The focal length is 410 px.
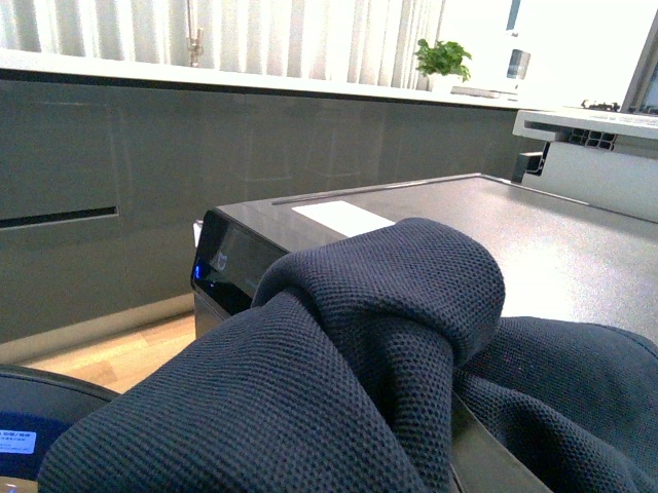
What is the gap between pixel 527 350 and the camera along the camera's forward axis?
0.11 metres

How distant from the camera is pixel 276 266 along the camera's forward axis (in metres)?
0.09

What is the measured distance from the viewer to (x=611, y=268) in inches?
14.74

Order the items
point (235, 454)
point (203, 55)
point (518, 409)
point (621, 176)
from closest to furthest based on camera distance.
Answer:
point (235, 454) → point (518, 409) → point (621, 176) → point (203, 55)

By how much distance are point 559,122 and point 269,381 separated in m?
0.74

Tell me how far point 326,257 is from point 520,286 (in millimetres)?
279

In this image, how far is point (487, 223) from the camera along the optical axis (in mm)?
466

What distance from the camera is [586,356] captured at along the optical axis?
0.10 metres

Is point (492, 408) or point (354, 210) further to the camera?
point (354, 210)

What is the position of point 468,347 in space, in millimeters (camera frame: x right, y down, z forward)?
(25, 17, 73)

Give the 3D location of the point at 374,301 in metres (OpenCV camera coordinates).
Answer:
(0.008, 0.009, 0.070)

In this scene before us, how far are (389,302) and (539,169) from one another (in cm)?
72.3

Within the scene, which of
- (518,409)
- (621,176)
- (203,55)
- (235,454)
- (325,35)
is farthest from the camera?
(325,35)

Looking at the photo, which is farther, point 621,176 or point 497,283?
point 621,176

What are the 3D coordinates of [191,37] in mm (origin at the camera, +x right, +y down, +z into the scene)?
(-529, -823, 1561)

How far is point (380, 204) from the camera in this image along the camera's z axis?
480mm

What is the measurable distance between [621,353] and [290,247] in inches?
9.60

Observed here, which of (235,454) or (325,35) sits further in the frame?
(325,35)

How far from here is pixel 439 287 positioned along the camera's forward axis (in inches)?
2.88

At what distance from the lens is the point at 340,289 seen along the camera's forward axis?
0.237ft

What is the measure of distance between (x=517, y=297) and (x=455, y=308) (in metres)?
0.25

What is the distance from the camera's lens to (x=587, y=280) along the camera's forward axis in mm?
340

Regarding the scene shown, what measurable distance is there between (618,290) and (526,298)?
0.10 m
